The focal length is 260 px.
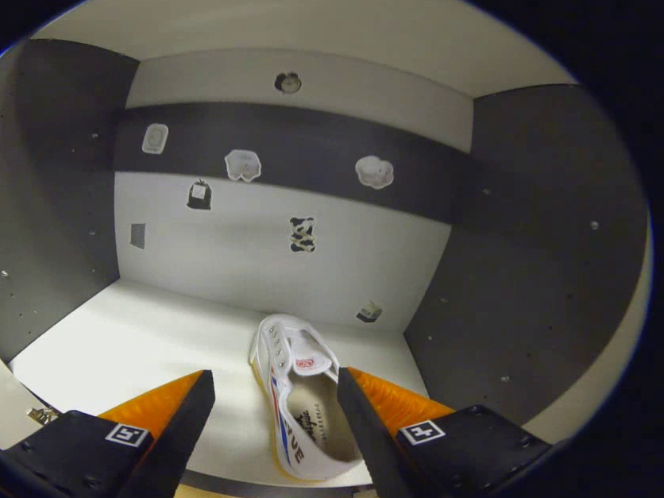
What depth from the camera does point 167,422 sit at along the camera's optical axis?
0.062 m

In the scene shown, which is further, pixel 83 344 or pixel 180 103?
pixel 180 103

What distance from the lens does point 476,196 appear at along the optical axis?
10.87 inches

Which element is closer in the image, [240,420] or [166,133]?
[240,420]

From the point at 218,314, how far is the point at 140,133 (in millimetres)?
331

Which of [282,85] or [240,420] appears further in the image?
[282,85]

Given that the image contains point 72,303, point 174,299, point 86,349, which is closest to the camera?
point 86,349

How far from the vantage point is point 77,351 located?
0.154 meters

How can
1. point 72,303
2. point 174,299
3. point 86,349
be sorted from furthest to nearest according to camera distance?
point 174,299 > point 72,303 > point 86,349

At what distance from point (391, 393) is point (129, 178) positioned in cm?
41.7

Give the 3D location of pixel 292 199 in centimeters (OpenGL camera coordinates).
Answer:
(-4.7, 7.0, -30.9)

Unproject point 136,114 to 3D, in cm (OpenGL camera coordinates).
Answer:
(-26.5, 23.5, -23.5)

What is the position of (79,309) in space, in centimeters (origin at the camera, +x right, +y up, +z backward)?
(-35.0, -9.6, -21.2)

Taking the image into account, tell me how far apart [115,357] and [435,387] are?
0.385 m

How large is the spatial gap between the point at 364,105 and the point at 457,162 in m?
0.148

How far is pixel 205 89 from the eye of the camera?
0.797 ft

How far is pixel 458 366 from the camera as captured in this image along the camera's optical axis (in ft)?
0.754

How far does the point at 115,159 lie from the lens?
251 mm

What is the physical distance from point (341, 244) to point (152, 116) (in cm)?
34.1

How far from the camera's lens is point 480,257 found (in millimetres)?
256

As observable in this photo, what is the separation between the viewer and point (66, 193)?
16.7cm

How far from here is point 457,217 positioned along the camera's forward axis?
1.045 ft

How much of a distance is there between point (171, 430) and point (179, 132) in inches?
14.18
